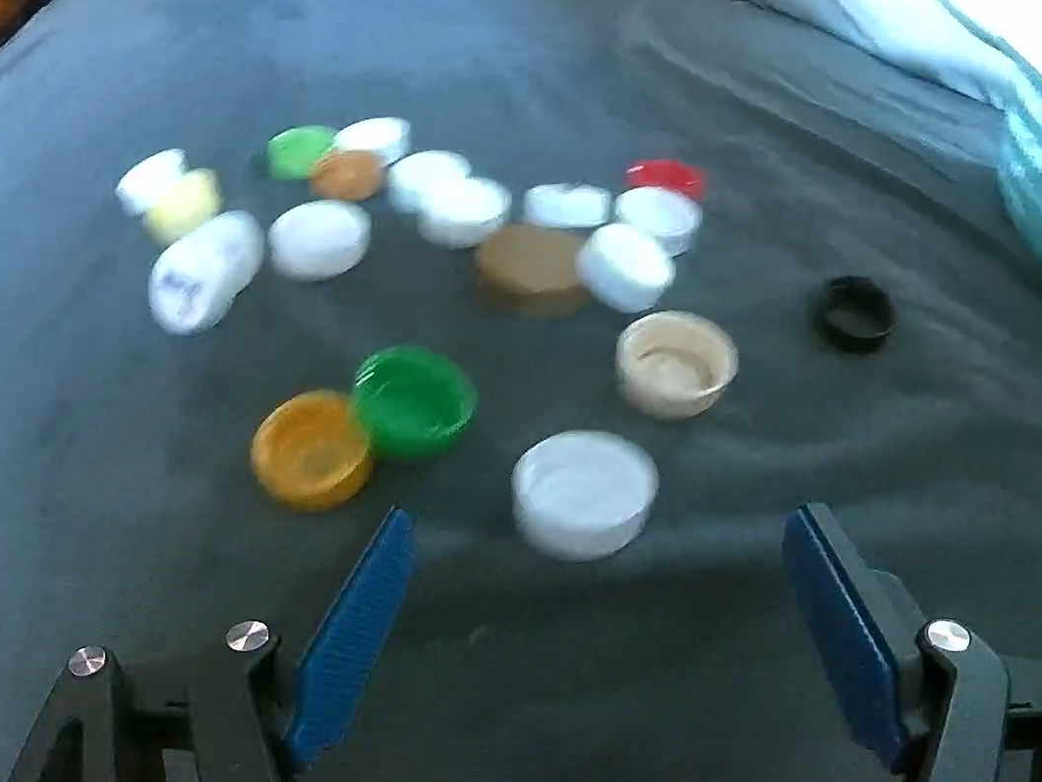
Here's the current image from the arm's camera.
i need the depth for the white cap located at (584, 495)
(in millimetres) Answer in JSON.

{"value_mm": 140}

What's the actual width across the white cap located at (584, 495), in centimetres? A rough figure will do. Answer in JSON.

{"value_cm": 3}

